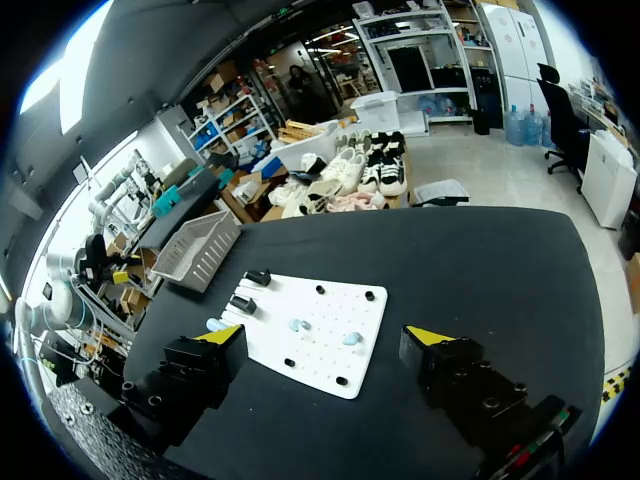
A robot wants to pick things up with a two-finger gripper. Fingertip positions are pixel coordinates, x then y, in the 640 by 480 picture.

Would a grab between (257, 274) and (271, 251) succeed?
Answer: No

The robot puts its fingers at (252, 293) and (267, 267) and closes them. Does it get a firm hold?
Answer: Yes

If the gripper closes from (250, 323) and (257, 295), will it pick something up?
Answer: Yes

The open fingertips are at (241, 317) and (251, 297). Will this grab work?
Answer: Yes

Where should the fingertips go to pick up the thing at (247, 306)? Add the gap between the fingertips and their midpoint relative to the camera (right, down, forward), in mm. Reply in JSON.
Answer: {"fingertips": [[245, 318], [254, 298]], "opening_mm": 43, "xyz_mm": [-133, 102, 350]}

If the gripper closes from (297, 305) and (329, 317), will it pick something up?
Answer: No

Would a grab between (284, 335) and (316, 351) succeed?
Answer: No

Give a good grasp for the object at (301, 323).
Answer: [[295, 342], [308, 314]]

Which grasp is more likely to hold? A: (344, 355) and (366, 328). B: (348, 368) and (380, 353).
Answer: A

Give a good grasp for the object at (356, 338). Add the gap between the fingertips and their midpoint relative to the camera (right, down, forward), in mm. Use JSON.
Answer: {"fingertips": [[341, 352], [366, 329]], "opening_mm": 44, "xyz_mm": [37, 114, 247]}

